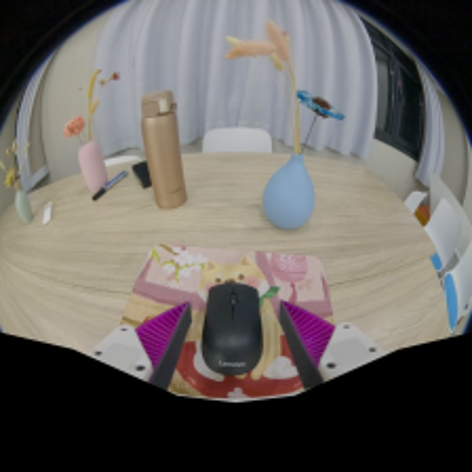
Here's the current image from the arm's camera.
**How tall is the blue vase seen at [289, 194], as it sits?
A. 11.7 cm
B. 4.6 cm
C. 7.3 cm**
A

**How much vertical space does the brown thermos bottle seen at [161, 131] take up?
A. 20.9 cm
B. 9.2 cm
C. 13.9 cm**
A

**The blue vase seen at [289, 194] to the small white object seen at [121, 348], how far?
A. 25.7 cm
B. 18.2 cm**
A

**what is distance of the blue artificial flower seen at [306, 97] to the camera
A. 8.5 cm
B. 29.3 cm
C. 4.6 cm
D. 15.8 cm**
D

